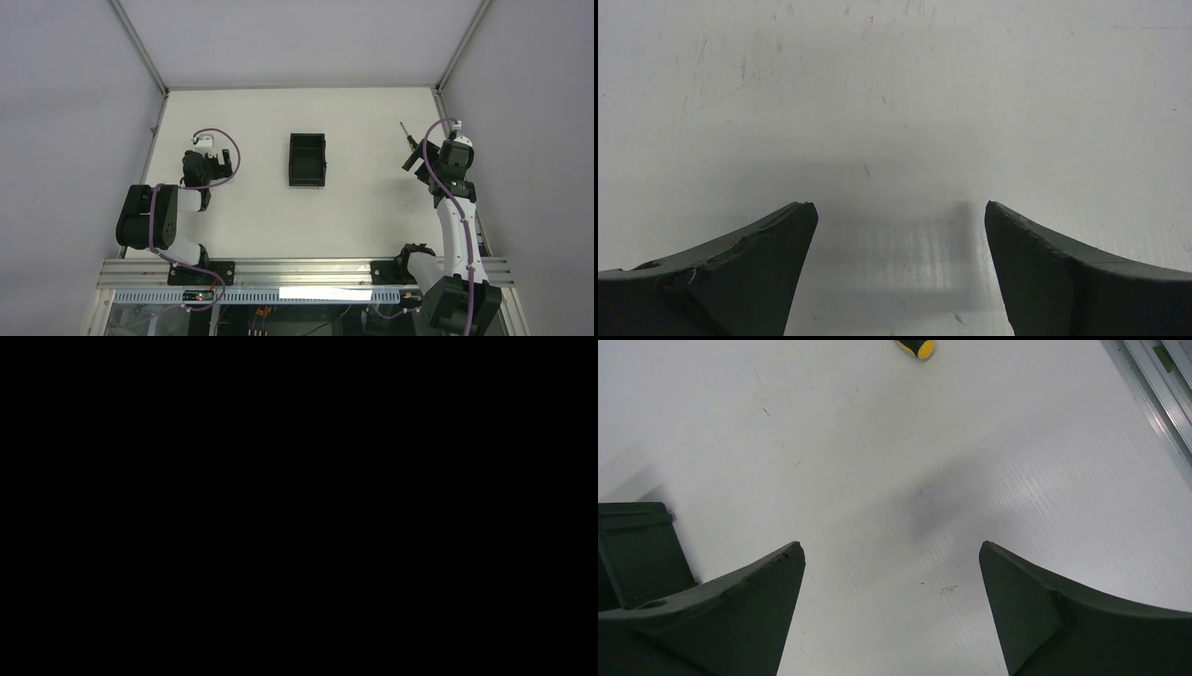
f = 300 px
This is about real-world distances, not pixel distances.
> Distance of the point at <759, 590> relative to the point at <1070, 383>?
27.2 centimetres
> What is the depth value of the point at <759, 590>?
10.0 centimetres
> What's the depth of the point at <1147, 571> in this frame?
23.7 centimetres
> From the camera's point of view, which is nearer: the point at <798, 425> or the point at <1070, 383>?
The point at <1070, 383>
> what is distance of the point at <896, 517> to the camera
29.0 centimetres
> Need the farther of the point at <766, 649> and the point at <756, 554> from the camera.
The point at <756, 554>
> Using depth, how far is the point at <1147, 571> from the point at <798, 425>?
33.9 centimetres
